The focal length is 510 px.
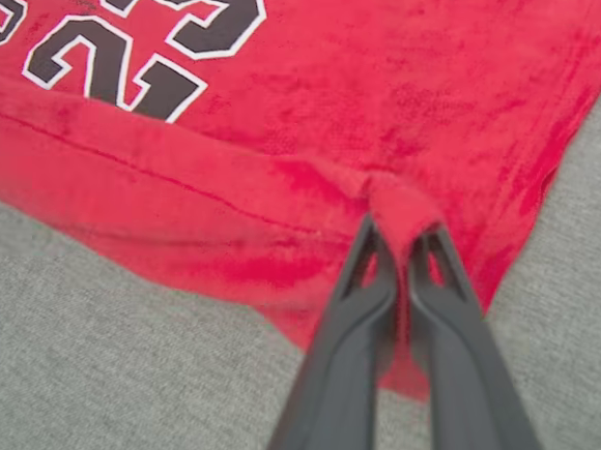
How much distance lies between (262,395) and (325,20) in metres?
0.154

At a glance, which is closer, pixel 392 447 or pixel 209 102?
pixel 392 447

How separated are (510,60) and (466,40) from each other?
0.067ft

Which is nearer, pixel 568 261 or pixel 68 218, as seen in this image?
pixel 568 261

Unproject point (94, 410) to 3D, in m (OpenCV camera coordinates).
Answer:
(-0.067, 0.061, 0.186)

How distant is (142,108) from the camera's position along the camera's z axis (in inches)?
8.52

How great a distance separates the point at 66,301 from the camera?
7.87 inches

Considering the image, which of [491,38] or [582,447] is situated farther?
[491,38]

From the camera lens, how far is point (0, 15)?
0.841 ft

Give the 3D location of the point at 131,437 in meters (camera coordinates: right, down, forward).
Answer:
(-0.054, 0.069, 0.180)

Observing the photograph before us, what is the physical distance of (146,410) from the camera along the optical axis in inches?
7.13

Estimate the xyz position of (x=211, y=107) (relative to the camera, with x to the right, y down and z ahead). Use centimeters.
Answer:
(-3.5, -4.8, 21.2)

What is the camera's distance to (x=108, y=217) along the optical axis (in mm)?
194

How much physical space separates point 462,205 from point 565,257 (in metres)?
0.040

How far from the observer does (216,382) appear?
0.178 meters

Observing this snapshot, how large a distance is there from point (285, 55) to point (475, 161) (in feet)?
0.305

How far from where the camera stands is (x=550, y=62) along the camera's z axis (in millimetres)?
191

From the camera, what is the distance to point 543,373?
15.4 cm

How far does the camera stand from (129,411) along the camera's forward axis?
7.18 inches

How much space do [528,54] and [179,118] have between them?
0.146m

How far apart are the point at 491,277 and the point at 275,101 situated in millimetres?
109
